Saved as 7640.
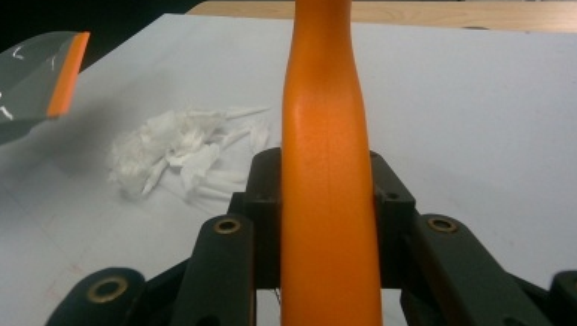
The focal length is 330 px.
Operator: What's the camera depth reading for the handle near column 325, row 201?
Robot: Estimated at 7.7 centimetres.
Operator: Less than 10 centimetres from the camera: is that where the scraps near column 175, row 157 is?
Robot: No
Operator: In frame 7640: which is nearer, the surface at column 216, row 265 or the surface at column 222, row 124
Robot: The surface at column 216, row 265, it seems.
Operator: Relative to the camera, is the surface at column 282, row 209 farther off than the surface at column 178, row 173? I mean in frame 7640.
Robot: No
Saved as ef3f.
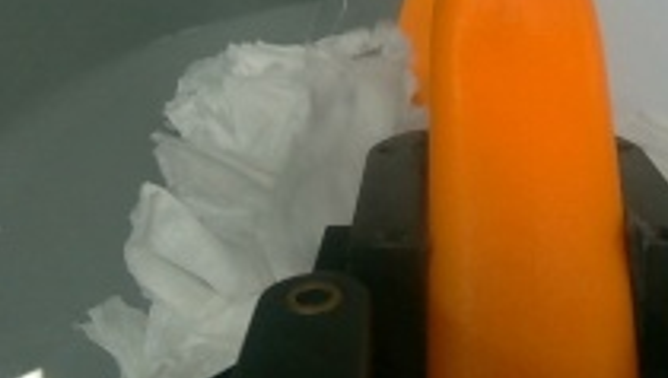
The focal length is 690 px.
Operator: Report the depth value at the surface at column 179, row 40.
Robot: Roughly 21.3 centimetres from the viewpoint.
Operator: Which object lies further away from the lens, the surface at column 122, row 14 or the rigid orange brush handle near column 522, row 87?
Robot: The surface at column 122, row 14 is the farther one.
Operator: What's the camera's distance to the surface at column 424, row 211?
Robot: It's about 8.7 centimetres away.
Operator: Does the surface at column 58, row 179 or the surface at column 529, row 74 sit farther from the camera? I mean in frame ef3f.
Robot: The surface at column 58, row 179 is the farther one.
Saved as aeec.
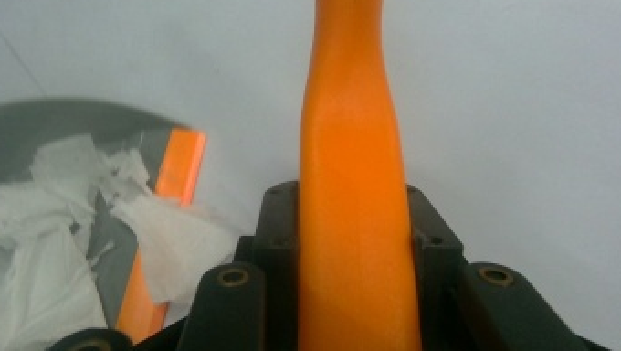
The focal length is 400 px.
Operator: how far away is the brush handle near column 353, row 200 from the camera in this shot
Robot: Close to 8.4 centimetres.
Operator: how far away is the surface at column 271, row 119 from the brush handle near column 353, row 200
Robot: I'd say 12.2 centimetres.
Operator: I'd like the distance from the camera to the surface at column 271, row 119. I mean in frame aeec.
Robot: I'd estimate 19.8 centimetres.
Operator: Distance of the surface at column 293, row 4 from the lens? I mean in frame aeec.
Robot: Somewhere near 23.3 centimetres.
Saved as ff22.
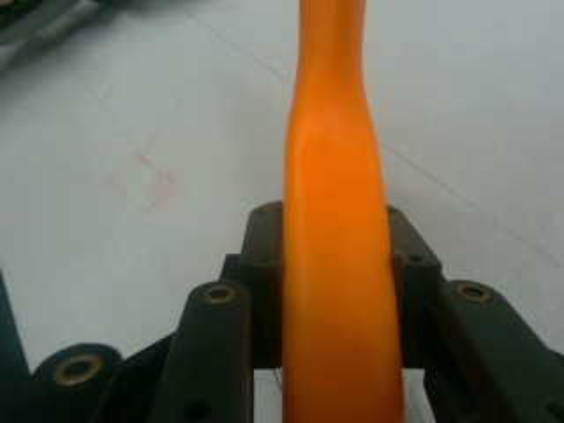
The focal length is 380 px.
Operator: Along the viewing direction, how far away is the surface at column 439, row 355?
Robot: Its depth is about 7.2 centimetres.
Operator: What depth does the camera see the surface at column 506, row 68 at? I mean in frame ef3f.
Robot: Estimated at 8.5 centimetres.
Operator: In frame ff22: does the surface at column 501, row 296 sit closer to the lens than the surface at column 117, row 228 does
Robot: Yes
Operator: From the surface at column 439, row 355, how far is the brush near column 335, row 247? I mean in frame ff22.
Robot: Estimated: 2.8 centimetres.
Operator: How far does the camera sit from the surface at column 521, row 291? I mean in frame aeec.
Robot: 6.7 centimetres, roughly.
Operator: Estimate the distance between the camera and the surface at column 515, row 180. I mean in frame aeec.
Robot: Estimated at 16.8 centimetres.
